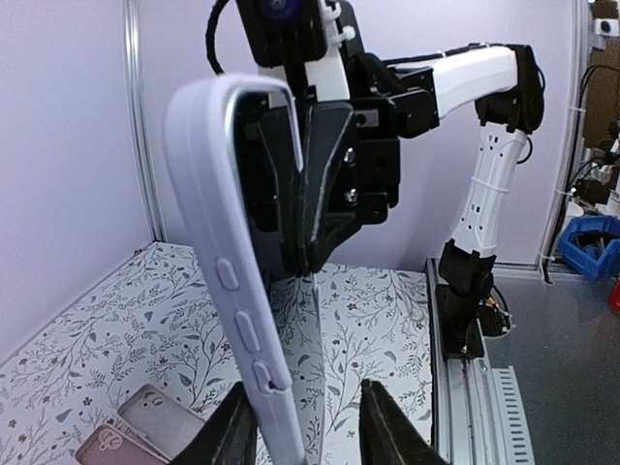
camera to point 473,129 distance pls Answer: Somewhere near 59.9 cm.
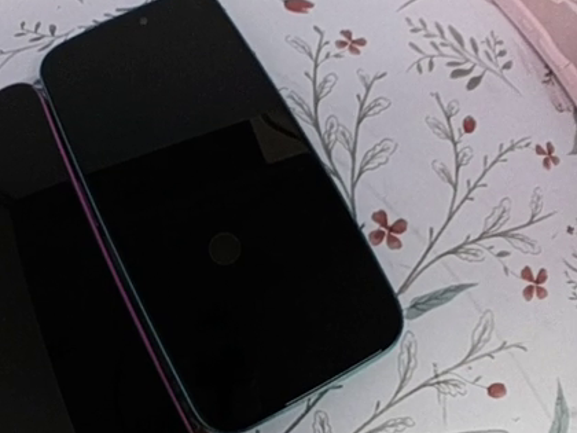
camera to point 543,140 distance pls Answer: Somewhere near 17.7 cm.
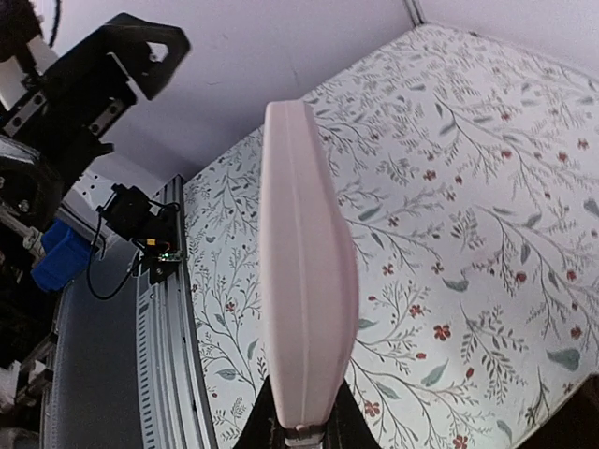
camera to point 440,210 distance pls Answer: Somewhere near 34.1 cm.
